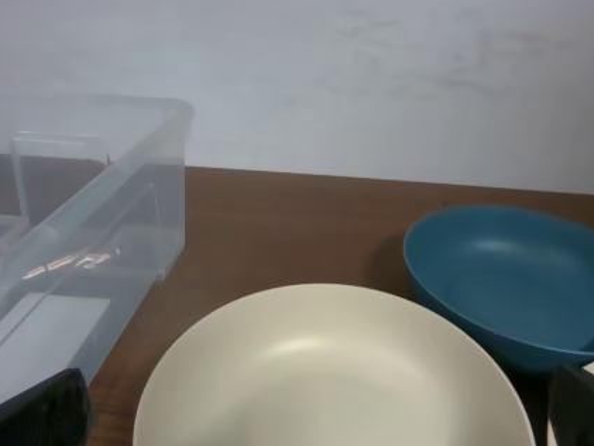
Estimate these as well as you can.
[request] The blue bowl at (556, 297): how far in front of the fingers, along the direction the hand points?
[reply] About 27.2 cm
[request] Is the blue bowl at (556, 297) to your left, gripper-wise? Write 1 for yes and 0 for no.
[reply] 0
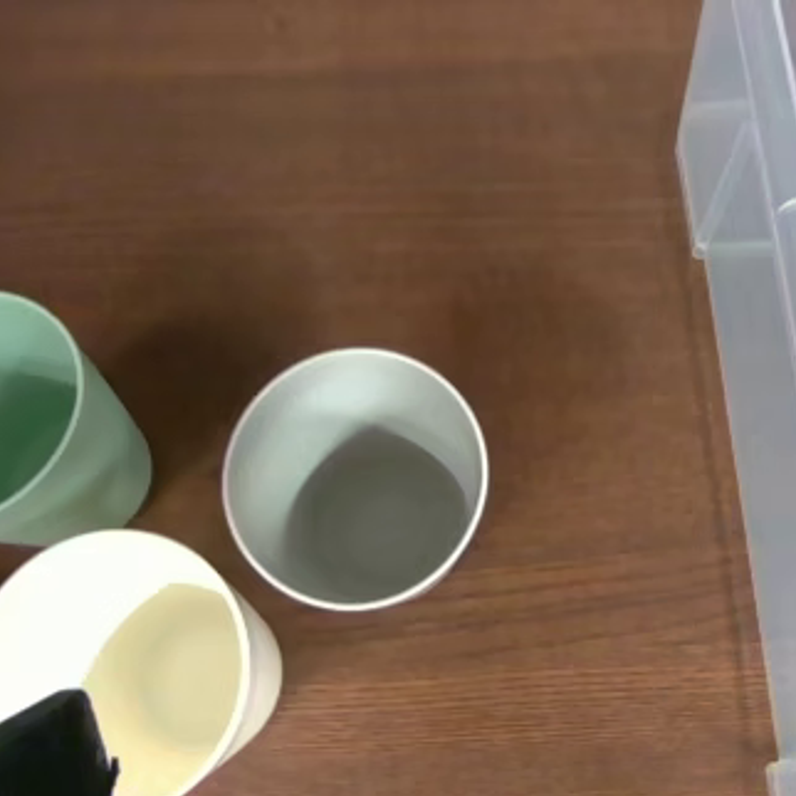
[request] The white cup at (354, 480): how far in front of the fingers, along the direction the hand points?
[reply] About 20.5 cm
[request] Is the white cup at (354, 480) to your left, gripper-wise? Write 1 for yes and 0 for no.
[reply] 1
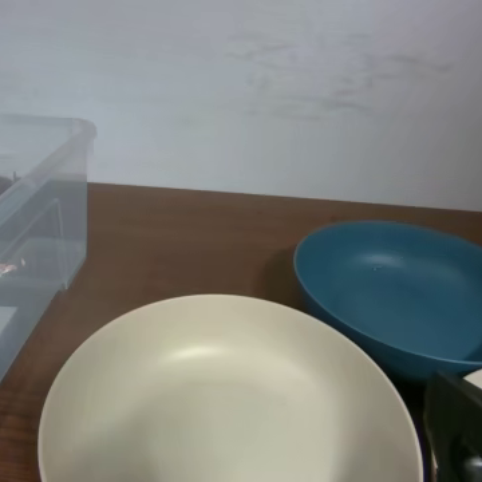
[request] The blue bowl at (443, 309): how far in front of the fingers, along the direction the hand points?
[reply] About 26.7 cm
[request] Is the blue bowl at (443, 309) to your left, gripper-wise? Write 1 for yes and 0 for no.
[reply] 0
